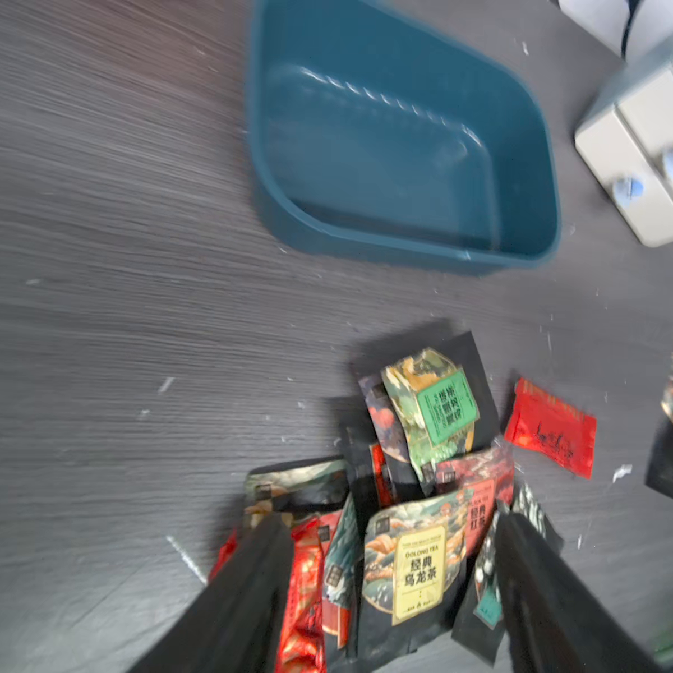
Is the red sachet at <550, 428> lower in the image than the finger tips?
no
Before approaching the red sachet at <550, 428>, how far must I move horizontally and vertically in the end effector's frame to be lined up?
right 0.150m, down 0.139m
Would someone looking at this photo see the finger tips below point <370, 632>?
no
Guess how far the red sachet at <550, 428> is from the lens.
0.335m
